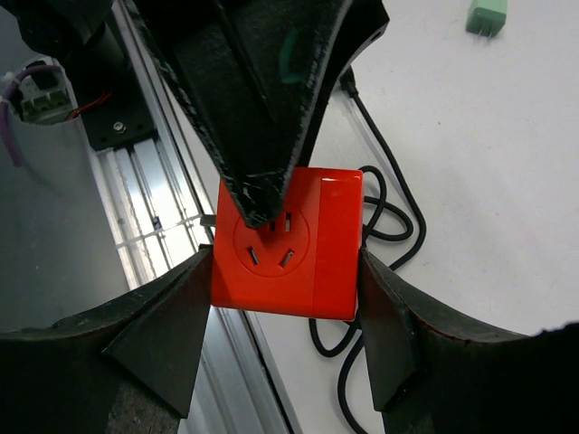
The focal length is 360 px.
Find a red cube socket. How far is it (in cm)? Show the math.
Location: (292, 266)
Edges: (215, 235), (359, 246)
Apparent span = √((359 - 215)² + (246 - 235)²) = 144 px
True span ≈ 5.6 cm
Depth = focal length · true span / apparent span = 360 · 5.6 / 144 = 14.0 cm
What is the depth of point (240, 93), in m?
0.110
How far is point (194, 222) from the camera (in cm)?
36.6
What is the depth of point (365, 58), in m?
0.442
